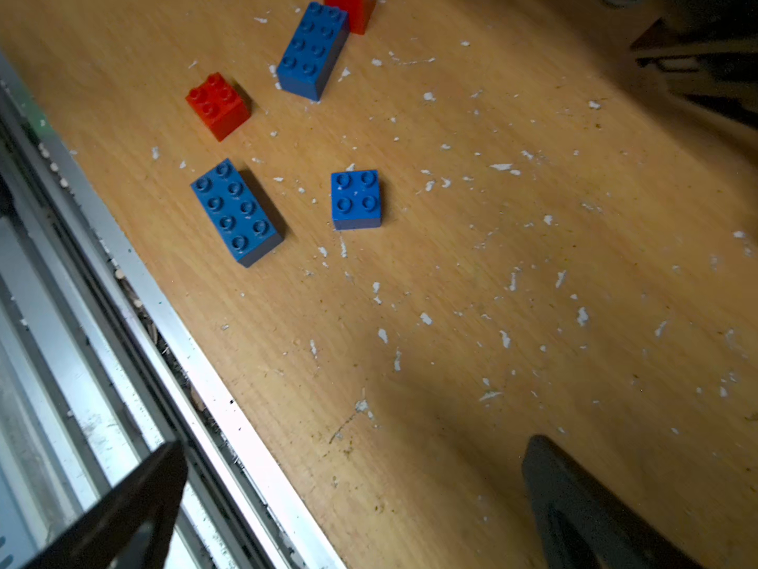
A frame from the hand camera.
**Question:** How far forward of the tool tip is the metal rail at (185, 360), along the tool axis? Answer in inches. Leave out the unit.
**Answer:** 4.7

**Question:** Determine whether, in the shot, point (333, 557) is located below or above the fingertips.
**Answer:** below

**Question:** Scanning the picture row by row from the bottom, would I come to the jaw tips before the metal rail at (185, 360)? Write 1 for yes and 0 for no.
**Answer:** 1

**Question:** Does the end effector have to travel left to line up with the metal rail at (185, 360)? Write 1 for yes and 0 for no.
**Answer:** 1

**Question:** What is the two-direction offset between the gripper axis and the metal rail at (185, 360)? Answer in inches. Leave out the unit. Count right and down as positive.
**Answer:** (-4.3, 3.0)

